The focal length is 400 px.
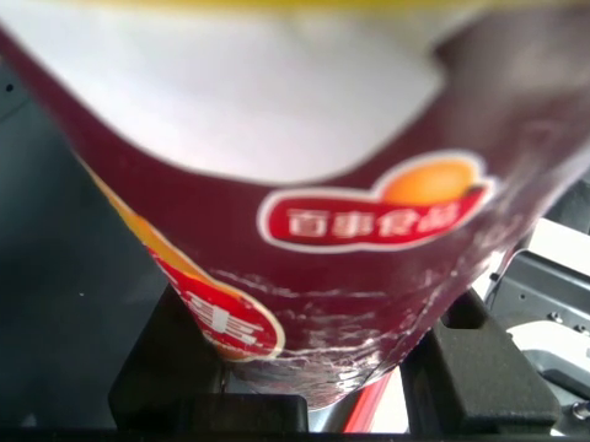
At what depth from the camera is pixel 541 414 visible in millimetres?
67

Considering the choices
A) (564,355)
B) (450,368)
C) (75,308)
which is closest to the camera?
(450,368)

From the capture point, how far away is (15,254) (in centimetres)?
24.2

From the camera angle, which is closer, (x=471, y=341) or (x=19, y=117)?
(x=471, y=341)

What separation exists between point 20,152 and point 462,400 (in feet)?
1.016

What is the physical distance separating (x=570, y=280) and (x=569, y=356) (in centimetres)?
8.1

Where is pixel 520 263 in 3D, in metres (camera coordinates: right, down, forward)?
(0.245, 0.046, 0.447)

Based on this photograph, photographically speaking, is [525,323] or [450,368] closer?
[450,368]

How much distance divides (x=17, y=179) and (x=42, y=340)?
0.112 metres

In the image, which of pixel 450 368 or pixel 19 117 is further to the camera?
pixel 19 117

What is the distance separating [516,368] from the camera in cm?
7.4

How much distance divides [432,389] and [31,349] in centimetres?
23.5

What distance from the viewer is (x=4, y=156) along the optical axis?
0.871ft

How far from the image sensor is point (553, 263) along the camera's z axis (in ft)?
1.433

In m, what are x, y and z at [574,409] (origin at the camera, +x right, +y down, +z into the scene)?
(0.257, 0.174, 0.376)

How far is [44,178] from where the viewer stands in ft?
0.882

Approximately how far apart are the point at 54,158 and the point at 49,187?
0.024 metres

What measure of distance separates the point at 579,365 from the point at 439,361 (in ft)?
1.348

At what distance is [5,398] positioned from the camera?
21.0cm

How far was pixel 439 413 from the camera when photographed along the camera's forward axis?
2.89 inches

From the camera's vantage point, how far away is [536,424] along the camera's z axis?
6.6 cm

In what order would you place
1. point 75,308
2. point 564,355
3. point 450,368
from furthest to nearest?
point 564,355
point 75,308
point 450,368

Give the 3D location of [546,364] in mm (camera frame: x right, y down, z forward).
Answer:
(246, 141, 401)
